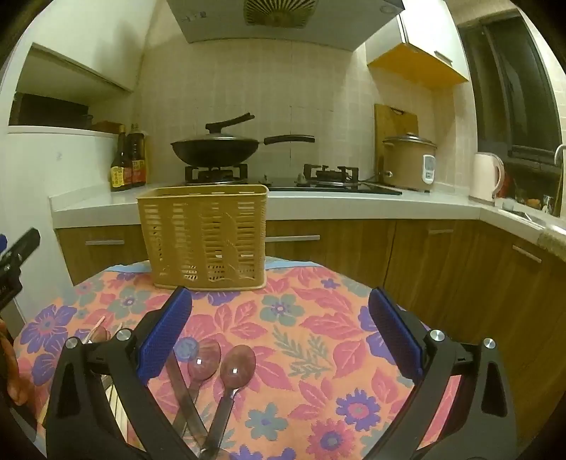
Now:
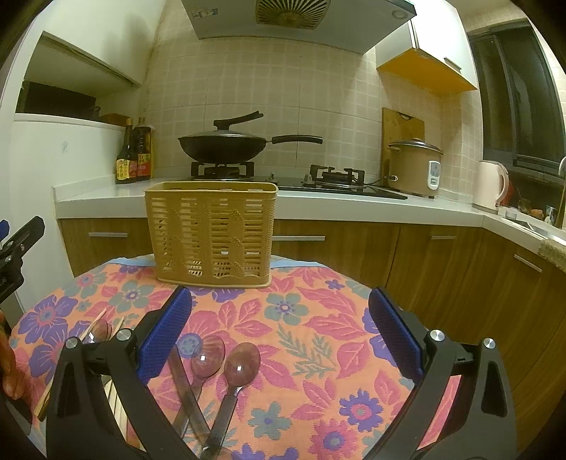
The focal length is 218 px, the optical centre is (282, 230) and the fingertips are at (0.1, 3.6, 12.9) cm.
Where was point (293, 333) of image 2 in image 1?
[288, 334]
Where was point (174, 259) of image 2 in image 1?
[170, 265]
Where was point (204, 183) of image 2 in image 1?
[196, 187]
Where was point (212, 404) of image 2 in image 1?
[209, 406]
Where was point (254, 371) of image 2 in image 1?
[250, 373]
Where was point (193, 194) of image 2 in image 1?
[185, 199]
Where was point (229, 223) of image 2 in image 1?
[221, 227]
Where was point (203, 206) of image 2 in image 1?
[196, 211]
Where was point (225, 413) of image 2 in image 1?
[222, 415]
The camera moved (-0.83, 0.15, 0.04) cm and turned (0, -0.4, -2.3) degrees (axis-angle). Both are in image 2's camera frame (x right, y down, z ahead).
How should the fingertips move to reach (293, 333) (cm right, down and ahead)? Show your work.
Match in image 1: (288, 334)
Lens distortion: small
Corrected for the turn = (288, 334) rotated by (0, 0.4, 2.3) degrees = (285, 334)
Parallax in x = 285 − 293 = -8 px, too small to triangulate
Depth ≈ 23.5 cm
Right of the camera ≈ 1.2 cm
Down from the camera ≈ 12.0 cm
Offset = (right, down, depth) − fingertips = (1.2, 12.0, 23.5) − (0.1, 3.6, 12.9) = (1.1, 8.4, 10.6) cm
Would closing now pinch that exact spot? no
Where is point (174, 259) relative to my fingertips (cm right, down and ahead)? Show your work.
Match in image 1: (170, 265)
Lens distortion: too large to triangulate
Depth ≈ 29.2 cm
Right of the camera ≈ -15.9 cm
Down from the camera ≈ 4.4 cm
Offset = (right, down, depth) − fingertips = (-15.9, 4.4, 29.2) − (0.1, 3.6, 12.9) = (-16.0, 0.8, 16.3) cm
Would closing now pinch that exact spot? no
